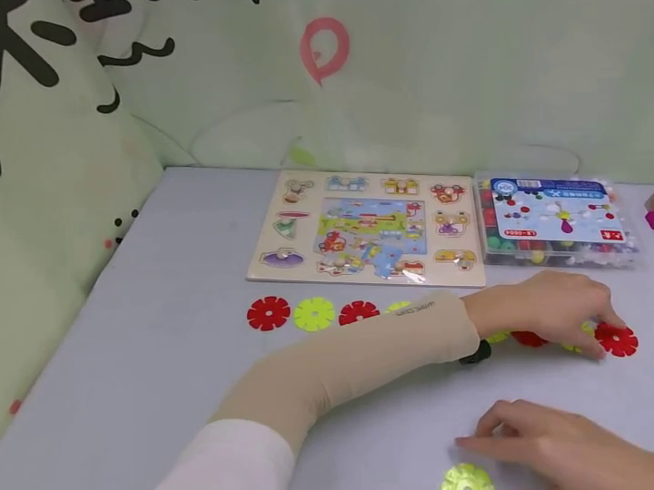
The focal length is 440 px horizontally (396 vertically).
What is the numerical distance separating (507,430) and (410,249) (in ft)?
0.861

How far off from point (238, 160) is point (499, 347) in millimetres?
487

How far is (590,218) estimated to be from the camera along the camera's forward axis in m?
0.545

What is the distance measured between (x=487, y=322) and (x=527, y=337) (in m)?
0.130

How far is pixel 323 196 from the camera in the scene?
2.168 ft

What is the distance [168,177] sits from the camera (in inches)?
28.59

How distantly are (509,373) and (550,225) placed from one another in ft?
0.721

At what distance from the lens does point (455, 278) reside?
549mm

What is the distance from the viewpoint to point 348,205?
2.119ft

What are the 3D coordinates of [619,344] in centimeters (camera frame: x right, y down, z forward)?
(33.3, 12.9, 46.8)

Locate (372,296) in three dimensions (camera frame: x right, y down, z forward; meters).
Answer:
(0.056, 0.070, 0.549)

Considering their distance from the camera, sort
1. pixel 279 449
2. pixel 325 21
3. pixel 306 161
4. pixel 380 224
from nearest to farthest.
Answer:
pixel 279 449 → pixel 325 21 → pixel 380 224 → pixel 306 161

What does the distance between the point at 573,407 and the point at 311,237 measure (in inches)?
14.97

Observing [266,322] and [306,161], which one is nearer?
[266,322]

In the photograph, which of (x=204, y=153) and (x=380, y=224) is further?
(x=204, y=153)

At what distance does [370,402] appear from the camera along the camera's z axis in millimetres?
468

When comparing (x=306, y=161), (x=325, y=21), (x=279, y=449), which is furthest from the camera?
(x=306, y=161)

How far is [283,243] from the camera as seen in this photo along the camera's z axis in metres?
0.608

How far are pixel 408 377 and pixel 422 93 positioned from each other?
0.404m

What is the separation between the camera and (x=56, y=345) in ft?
1.801

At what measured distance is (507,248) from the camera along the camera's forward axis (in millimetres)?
542

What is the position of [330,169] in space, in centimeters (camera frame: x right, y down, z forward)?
(0.5, -13.3, 70.0)

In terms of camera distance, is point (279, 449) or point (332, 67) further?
point (332, 67)
